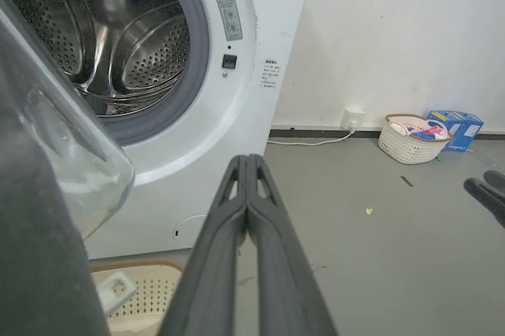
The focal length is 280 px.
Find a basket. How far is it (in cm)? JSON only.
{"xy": [413, 150], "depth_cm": 121.8}
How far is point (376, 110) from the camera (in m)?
1.306
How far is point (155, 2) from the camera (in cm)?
68.6
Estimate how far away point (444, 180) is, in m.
1.183
